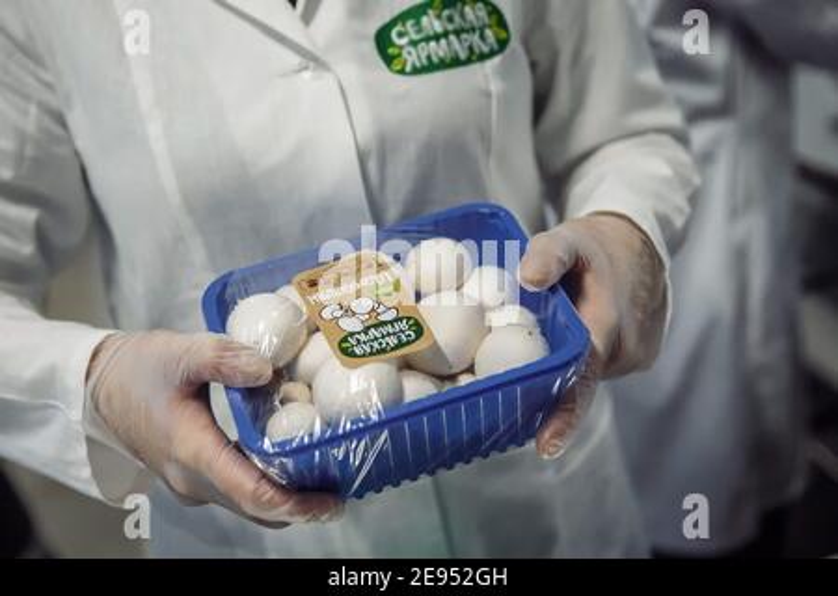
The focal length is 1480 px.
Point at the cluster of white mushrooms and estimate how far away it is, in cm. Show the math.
Location: (377, 388)
Edge pixels: (276, 365), (526, 310)
Span in pixels = sqrt((526 - 276)**2 + (365 - 310)**2) = 256 px
Physical span ~ 14.8 cm
Distance from the camera = focal length * physical span / span in pixels = 1480 * 14.8 / 256 = 85.6 cm
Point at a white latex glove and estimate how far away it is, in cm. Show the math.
Location: (187, 425)
Edge pixels: (107, 338), (326, 520)
Span in pixels = sqrt((326 - 107)**2 + (520 - 338)**2) = 285 px
Physical span ~ 17.1 cm
Distance from the camera = focal length * physical span / span in pixels = 1480 * 17.1 / 285 = 88.8 cm
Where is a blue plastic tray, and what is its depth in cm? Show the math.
Location: (416, 419)
Edge pixels: (237, 423), (587, 338)
Span in pixels = sqrt((587 - 237)**2 + (423 - 338)**2) = 360 px
Physical span ~ 20.7 cm
Distance from the camera = focal length * physical span / span in pixels = 1480 * 20.7 / 360 = 85.1 cm
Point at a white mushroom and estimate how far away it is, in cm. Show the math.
Location: (356, 390)
Edge pixels: (315, 395), (401, 384)
Span in pixels = sqrt((401 - 315)**2 + (395 - 384)**2) = 87 px
Physical span ~ 4.8 cm
Distance from the camera = focal length * physical span / span in pixels = 1480 * 4.8 / 87 = 81.7 cm
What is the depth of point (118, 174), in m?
0.939
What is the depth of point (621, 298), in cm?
94.9
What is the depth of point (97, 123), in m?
0.925
